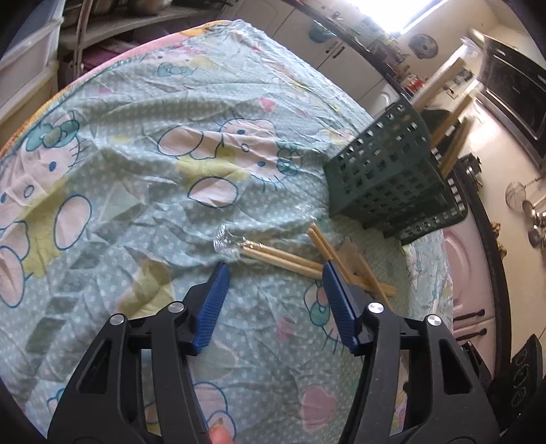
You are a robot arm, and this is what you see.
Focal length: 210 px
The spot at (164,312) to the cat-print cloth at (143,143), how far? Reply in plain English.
The direct distance between the spot at (164,312) and the cat-print cloth at (143,143) works out to 11.2 cm.
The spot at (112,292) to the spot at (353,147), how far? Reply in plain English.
The direct distance between the spot at (112,292) and the spot at (353,147) works out to 23.1 cm.
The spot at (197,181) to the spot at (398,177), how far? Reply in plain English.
The direct distance between the spot at (197,181) and the spot at (398,177) works out to 15.5 cm.
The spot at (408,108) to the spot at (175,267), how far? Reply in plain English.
The direct distance between the spot at (408,108) and the spot at (175,267) works out to 21.4 cm.
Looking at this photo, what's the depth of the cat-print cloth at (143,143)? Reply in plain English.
The cat-print cloth at (143,143) sits 12.0 cm from the camera.
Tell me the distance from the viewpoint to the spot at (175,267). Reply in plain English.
Looking through the camera, the spot at (175,267) is about 10.4 cm away.
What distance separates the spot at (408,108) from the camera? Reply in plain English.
The spot at (408,108) lies at roughly 13.8 cm from the camera.
